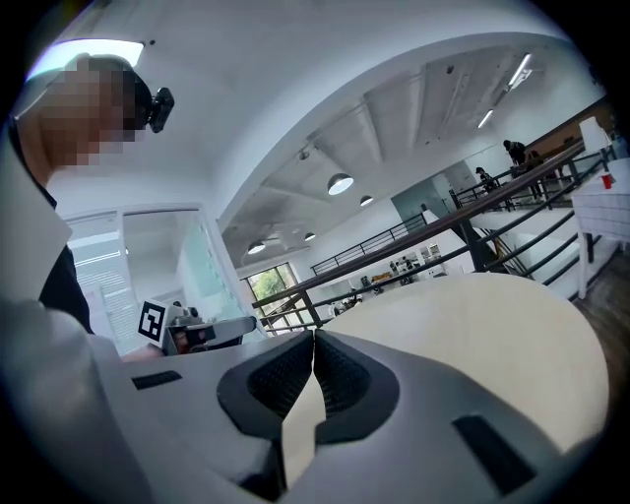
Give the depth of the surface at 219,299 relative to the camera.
Close to 1.410 m.
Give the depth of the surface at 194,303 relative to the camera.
Close to 1.200 m.
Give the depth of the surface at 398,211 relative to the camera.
Close to 5.915 m.
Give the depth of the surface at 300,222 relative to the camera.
Close to 6.593 m.
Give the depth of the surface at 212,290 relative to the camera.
Close to 1.391 m.
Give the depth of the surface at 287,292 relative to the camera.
Close to 1.437 m.
